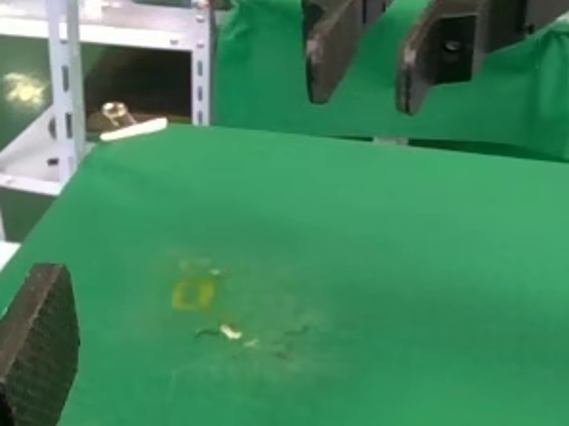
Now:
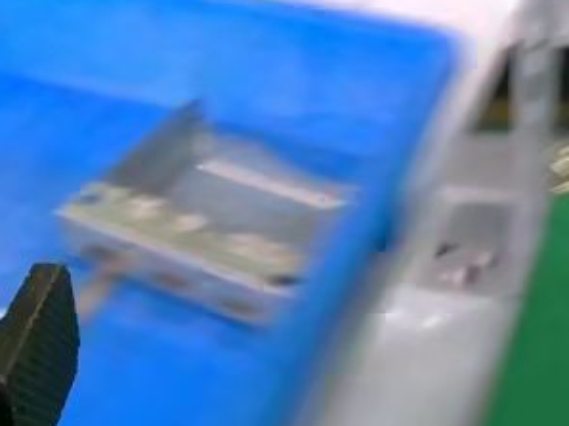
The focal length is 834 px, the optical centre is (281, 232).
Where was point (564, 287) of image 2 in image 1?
[81, 210]
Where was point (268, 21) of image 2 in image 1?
out of view
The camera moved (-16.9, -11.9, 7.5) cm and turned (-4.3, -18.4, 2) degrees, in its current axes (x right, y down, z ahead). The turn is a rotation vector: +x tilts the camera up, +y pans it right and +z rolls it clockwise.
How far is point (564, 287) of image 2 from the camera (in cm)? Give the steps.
Same point in image 1: (81, 210)
Lens distortion: small
With the camera's turn undone = (81, 210) rotated by (4.3, 18.4, -2) degrees = (351, 150)
Parallax in x = 351 − 564 = -213 px
Pixels from centre = 351 − 281 = 70 px
Depth = (focal length × move right − pixels from centre × move ahead) / parallax = (834 × (-16.9) − 70 × 7.5) / (-213) = (-14094.6 − 525) / (-213) = -14619.6 / (-213) = 68.6 cm
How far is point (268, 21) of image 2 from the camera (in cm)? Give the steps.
Same point in image 1: out of view, so can't triangulate
Depth ≈ 36.3 cm
